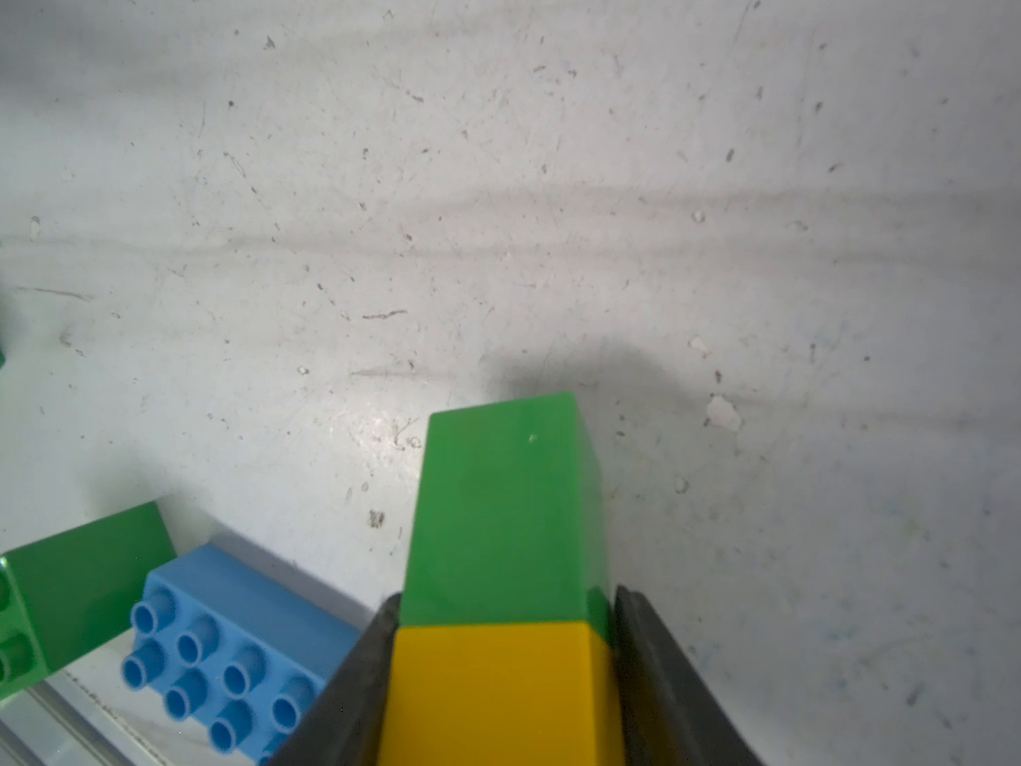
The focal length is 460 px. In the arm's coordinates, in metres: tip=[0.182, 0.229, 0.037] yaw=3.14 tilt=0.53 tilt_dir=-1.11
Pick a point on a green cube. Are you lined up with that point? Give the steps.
Green cube: at (509, 543)
Going straight down, the gripper lands at: (519, 619)
Offset right in the image ≈ 0.002 m
Offset up in the image ≈ 0.020 m
Image right, in the arm's axes = (cos(yaw), sin(yaw)) = (cos(3.14), sin(3.14)) = (-1.000, 0.002)
Image up, in the arm's axes = (-sin(yaw), cos(yaw)) = (-0.002, -1.000)
Move = offset right × image right + offset up × image up = 0.002 × (-1.000, 0.002) + 0.020 × (-0.002, -1.000) = (-0.002, -0.020) m
Target = tip + move = (0.182, 0.229) + (-0.002, -0.020) = (0.180, 0.209) m
Distance to move = √((-0.002)² + (-0.020)²) = 0.02010 m
Lined up (within 0.02 m)? 0.02010 ≥ 0.02, so no
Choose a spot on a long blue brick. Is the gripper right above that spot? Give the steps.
Long blue brick: at (242, 651)
Going straight down, the gripper lands at: (519, 619)
Offset right in the image ≈ -0.075 m
Offset up in the image ≈ -0.021 m
Image right, in the arm's axes = (cos(yaw), sin(yaw)) = (cos(3.14), sin(3.14)) = (-1.000, 0.002)
Image up, in the arm's axes = (-sin(yaw), cos(yaw)) = (-0.002, -1.000)
Move = offset right × image right + offset up × image up = -0.075 × (-1.000, 0.002) + (-0.021) × (-0.002, -1.000) = (0.075, 0.021) m
Target = tip + move = (0.182, 0.229) + (0.075, 0.021) = (0.257, 0.250) m
Distance to move = √(0.075² + 0.021²) = 0.078 m
Lined up (within 0.02 m)? 0.078 ≥ 0.02, so no
